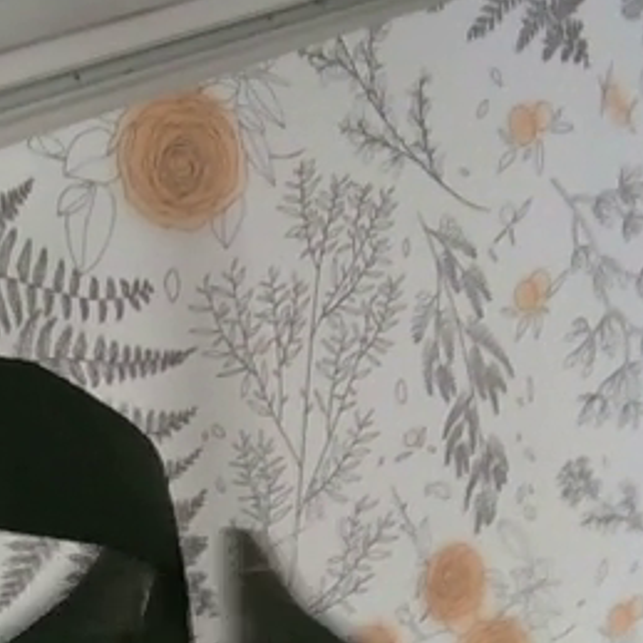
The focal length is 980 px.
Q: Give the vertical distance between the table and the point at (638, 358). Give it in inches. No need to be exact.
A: 0 inches
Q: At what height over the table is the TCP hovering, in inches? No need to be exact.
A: 5 inches
